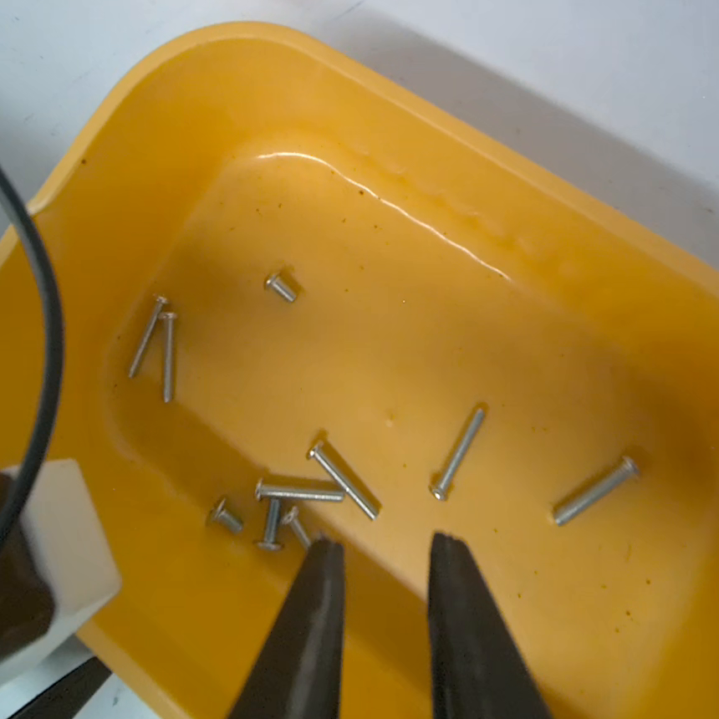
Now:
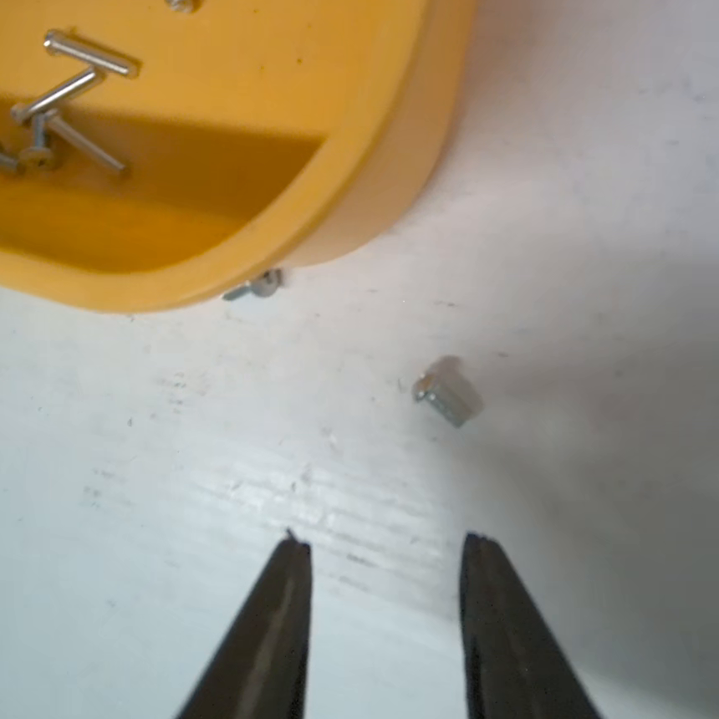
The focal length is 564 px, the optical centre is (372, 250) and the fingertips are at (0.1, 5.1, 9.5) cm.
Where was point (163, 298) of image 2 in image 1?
out of view
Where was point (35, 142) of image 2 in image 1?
[268, 529]
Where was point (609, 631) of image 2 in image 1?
out of view
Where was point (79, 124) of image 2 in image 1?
[305, 522]
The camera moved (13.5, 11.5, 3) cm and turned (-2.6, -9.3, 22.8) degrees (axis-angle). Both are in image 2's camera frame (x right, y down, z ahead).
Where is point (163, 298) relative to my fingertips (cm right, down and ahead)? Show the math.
Match in image 1: out of view, so can't triangulate
Depth by eye: about 8.3 cm
Right of the camera = (x - centre x) * depth / focal length = (163 - 372) * 8.3 / 564 = -3.1 cm
Down from the camera = (y - centre y) * depth / focal length = (298 - 250) * 8.3 / 564 = 0.7 cm
From the fingertips = (right, down, depth) - fingertips = (-3.1, 0.7, 8.3) - (0.1, 5.1, 9.5) = (-3.2, -4.4, -1.2) cm
Between the fingers? no
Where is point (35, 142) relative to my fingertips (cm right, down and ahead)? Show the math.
Match in image 1: (268, 529)
Lens distortion: small
With the camera's turn undone = (268, 529) rotated by (2.6, 9.3, -22.8) degrees = (468, 498)
Shift in x = 468 - 35 = 433 px
Pixels from centre = 468 - 372 = 96 px
Depth = (focal length * move right - pixels from centre * move ahead) / shift = (564 * 13.5 - 96 * 3) / 433 = (7614 - 288) / 433 = 7326 / 433 = 16.9 cm
Right of the camera: about -10.1 cm
Down from the camera: about -3.0 cm
From the fingertips = (right, down, depth) - fingertips = (-10.1, -3.0, 16.9) - (0.1, 5.1, 9.5) = (-10.2, -8.1, 7.4) cm
Between the fingers? no
